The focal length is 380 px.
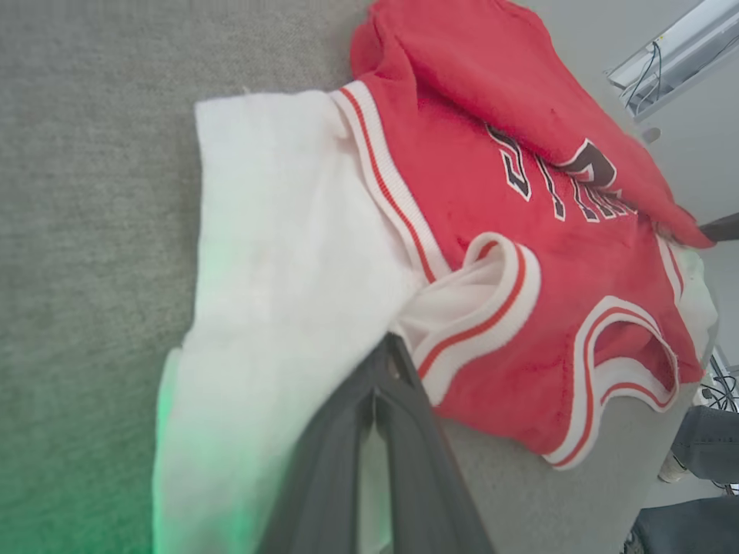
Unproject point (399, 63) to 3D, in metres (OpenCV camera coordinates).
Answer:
(0.012, -0.087, 0.151)

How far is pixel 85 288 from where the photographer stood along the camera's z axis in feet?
0.29

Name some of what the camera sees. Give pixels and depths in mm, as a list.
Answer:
- garment [502,93]: 180 mm

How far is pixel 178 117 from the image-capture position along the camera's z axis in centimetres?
11.4

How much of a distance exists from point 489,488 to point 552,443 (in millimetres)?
32

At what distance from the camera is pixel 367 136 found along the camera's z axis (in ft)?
0.44

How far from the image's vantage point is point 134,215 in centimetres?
9.8

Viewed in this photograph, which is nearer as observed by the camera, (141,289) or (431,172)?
(141,289)

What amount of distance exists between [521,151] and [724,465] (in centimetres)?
101.5

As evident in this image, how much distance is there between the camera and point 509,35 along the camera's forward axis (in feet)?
0.78

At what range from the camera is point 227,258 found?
0.10 meters

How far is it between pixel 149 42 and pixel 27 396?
108 millimetres

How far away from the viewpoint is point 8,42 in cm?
9.6

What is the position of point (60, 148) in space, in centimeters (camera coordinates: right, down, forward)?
(-7.8, -3.2, 9.4)

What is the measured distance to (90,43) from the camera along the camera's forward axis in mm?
108

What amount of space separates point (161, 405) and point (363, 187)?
0.298ft

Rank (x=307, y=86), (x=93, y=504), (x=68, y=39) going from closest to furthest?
(x=93, y=504)
(x=68, y=39)
(x=307, y=86)

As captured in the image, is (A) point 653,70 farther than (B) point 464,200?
Yes
